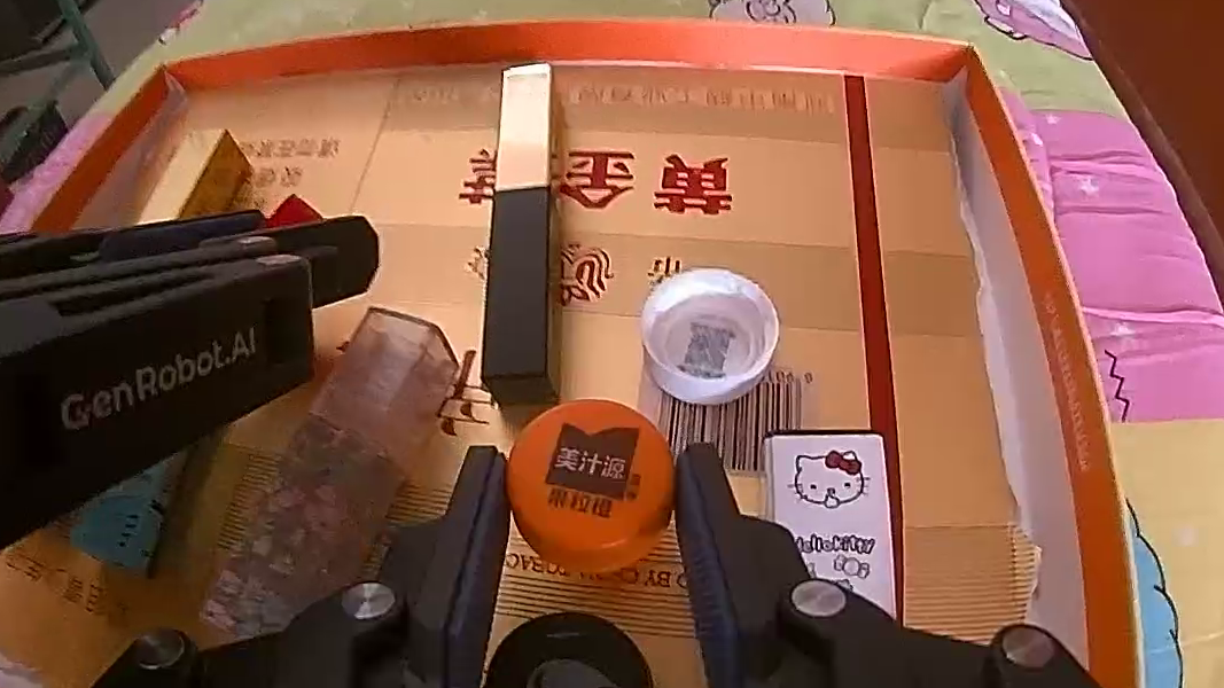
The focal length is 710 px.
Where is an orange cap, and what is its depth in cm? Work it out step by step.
Pixel: (593, 506)
Edges: (590, 399), (590, 577)
Apparent span = 577 - 399 = 178 px
True span: about 3.1 cm
Distance = focal length * true span / apparent span = 710 * 3.1 / 178 = 12.4 cm
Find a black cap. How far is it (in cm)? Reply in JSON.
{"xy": [569, 685], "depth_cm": 10.7}
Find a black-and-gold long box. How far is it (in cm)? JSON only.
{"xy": [521, 237], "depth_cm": 16.6}
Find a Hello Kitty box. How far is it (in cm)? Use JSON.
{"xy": [832, 506], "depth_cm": 12.2}
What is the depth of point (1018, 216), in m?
0.15
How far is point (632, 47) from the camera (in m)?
0.21
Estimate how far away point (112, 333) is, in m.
0.06
